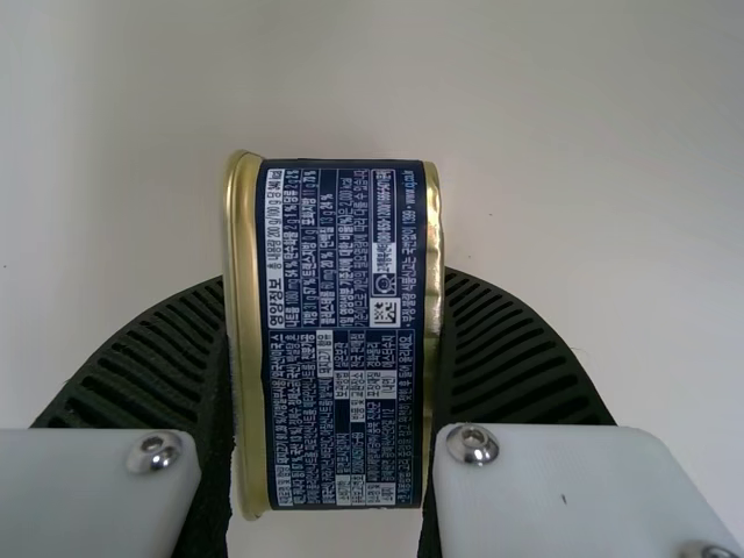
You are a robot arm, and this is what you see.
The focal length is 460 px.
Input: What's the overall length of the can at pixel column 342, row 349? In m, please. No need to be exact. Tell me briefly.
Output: The physical length of the can at pixel column 342, row 349 comes to roughly 0.08 m.
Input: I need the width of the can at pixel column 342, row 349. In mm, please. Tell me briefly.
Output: For the can at pixel column 342, row 349, the width is 46 mm.
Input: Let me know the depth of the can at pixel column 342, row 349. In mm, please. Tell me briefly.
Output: The can at pixel column 342, row 349 is at a depth of 100 mm.
